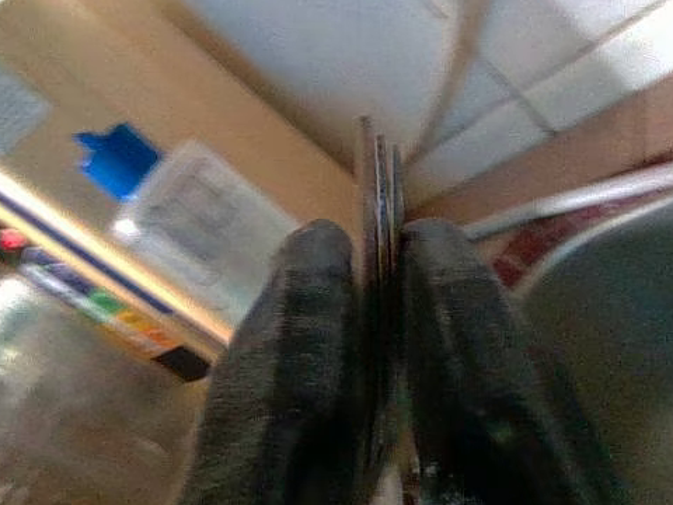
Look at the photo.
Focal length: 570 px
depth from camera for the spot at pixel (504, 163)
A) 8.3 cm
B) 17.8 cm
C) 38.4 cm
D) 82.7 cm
C
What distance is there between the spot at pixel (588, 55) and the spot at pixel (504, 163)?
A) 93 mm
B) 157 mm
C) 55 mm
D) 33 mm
A
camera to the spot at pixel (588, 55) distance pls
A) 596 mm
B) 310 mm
B
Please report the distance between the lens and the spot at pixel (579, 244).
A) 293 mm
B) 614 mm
A
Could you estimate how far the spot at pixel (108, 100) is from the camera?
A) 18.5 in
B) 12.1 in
B
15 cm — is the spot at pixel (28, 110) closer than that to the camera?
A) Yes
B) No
B
